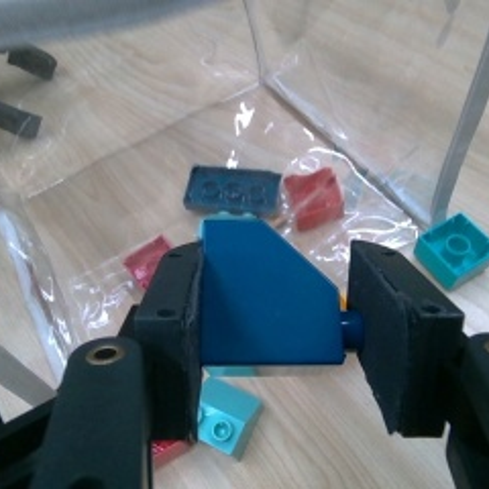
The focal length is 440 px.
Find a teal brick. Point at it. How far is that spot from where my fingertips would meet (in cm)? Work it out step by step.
Where the fingertips would meet: at (274, 270), depth ≈ 11.2 cm
Teal brick: at (459, 245), depth ≈ 25.5 cm
Ahead = object depth - fingertip depth = 25.5 - 11.2 = 14.3 cm
Right of the fingertips ≈ 11.8 cm
Down from the fingertips ≈ -0.6 cm
Distance = √(ahead² + right² + down²) = √(14.3² + 11.8² + (-0.6)²) = 18.5 cm
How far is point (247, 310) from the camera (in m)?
0.10
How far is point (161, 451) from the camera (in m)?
0.22
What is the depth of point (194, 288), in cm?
8.8
